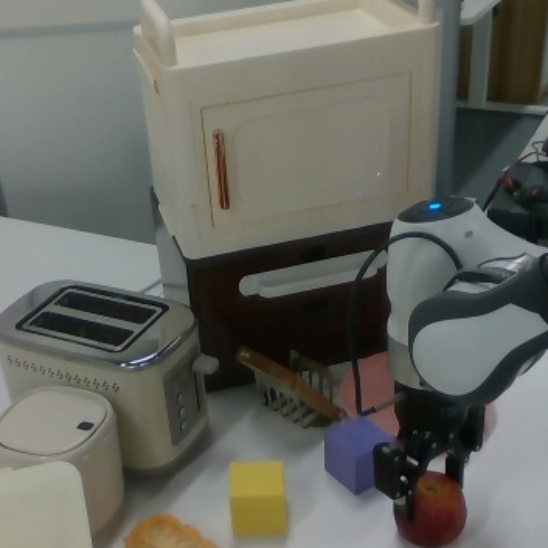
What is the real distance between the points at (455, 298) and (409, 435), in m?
0.239
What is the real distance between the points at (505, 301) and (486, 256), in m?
0.118
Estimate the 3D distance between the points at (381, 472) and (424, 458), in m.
0.047
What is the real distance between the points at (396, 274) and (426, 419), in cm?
16.2
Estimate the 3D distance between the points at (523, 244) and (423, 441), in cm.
24.3
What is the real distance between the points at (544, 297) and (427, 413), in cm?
26.2
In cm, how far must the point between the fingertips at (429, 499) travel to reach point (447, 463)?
4.5
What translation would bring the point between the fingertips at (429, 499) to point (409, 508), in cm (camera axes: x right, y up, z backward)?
-3.0, -0.3, 3.7
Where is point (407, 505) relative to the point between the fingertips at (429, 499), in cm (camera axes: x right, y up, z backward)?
-3.1, 0.0, 3.6
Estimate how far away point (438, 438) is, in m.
0.992
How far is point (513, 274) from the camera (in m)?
0.804
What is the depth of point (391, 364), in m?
0.942
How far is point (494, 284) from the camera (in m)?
0.789
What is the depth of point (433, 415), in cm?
94.4
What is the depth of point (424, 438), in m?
0.977
